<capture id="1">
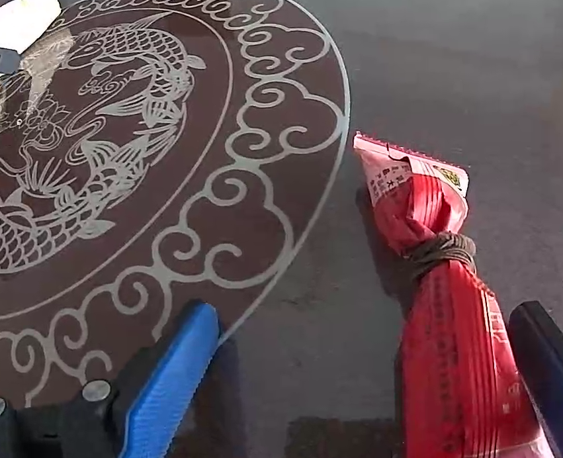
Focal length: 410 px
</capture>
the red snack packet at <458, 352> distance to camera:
9.4 cm
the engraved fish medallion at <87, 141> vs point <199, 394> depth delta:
8.0 cm
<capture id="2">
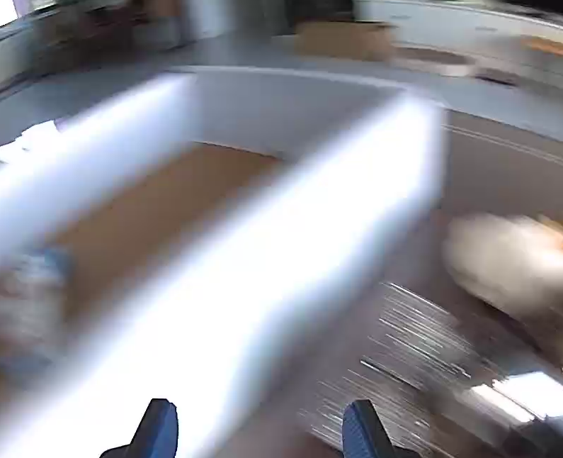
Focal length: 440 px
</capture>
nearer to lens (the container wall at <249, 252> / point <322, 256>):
the container wall at <249, 252>
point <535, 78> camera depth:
236.8 cm
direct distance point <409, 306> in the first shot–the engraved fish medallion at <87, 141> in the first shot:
18.9 cm
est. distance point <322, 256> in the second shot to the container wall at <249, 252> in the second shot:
7.9 cm
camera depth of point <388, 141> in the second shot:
34.3 cm
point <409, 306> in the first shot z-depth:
13.4 cm
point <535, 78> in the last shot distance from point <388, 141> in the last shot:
272.4 cm
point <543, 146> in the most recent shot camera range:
51.2 cm
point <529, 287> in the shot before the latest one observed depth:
12.8 cm
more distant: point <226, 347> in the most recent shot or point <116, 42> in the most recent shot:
point <116, 42> in the most recent shot
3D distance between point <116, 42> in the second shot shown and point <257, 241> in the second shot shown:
495.0 cm
